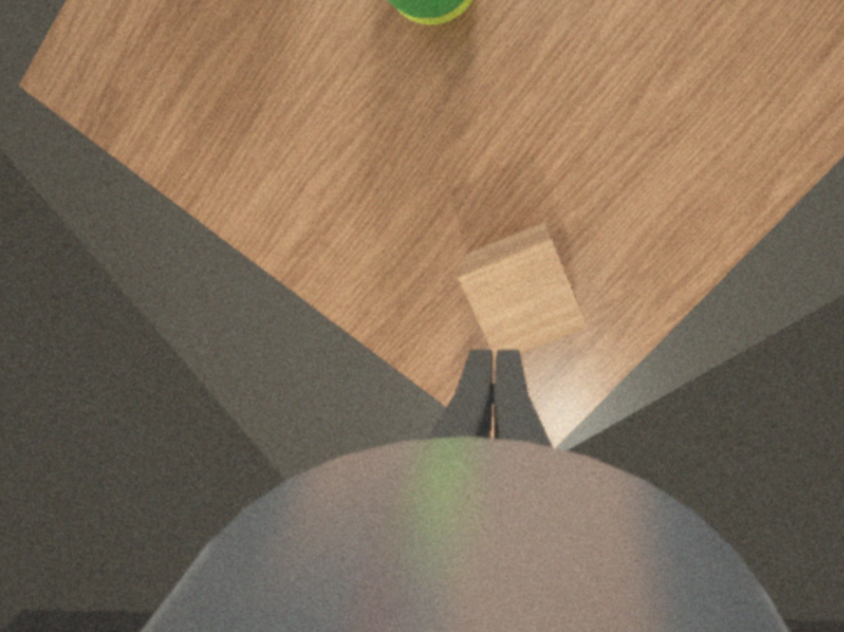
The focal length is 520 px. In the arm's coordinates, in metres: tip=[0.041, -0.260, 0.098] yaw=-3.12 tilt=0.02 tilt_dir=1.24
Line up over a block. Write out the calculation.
Block: pixel (520, 291)
Spot straight below the gripper: (501, 295)
Error right in the image ≈ 0.010 m
Error up in the image ≈ 0.002 m
Image right, in the arm's axes = (cos(yaw), sin(yaw)) = (cos(-3.12), sin(-3.12)) = (-1.000, -0.022)
Image up, in the arm's axes = (-sin(yaw), cos(yaw)) = (0.022, -1.000)
Move = error right × image right + error up × image up = 0.010 × (-1.000, -0.022) + 0.002 × (0.022, -1.000) = (-0.010, -0.002) m
Target = tip + move = (0.041, -0.260) + (-0.010, -0.002) = (0.031, -0.262) m
Length of the move = √((-0.010)² + (-0.002)²) = 0.010 m
Lined up to begin with (within 0.02 m)? 0.010 < 0.02, so yes
